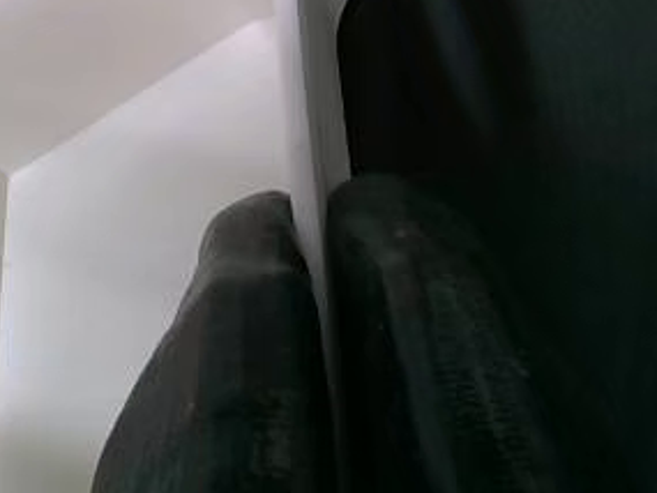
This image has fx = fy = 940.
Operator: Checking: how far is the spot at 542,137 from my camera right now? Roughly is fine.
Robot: 5 in
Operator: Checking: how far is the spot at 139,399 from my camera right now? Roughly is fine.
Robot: 3 in
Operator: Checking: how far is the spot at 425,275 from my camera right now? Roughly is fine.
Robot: 3 in
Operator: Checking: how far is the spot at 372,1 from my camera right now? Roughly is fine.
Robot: 6 in
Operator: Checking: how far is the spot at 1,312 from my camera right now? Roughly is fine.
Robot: 6 in
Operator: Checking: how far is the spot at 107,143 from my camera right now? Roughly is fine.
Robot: 6 in
